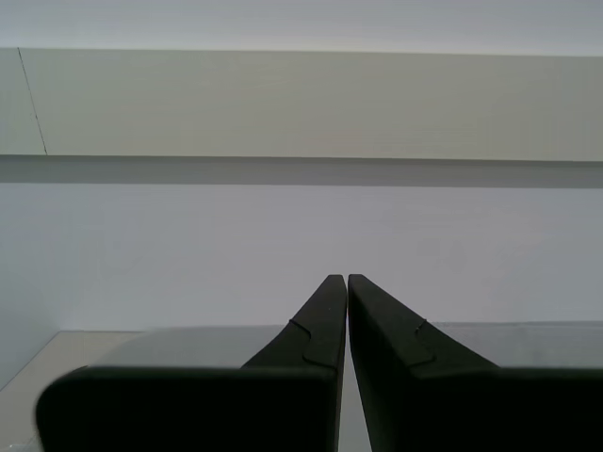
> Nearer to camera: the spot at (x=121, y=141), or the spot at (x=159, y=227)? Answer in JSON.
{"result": "spot at (x=121, y=141)"}
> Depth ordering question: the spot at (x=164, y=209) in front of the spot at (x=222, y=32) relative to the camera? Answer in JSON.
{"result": false}
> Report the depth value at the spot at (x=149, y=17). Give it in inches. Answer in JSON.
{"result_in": 16.4}
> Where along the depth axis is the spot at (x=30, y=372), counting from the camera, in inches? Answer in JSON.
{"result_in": 20.2}
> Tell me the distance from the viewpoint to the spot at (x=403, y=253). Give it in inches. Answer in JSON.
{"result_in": 22.2}
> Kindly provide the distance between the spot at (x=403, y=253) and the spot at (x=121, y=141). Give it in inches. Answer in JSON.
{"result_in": 16.2}
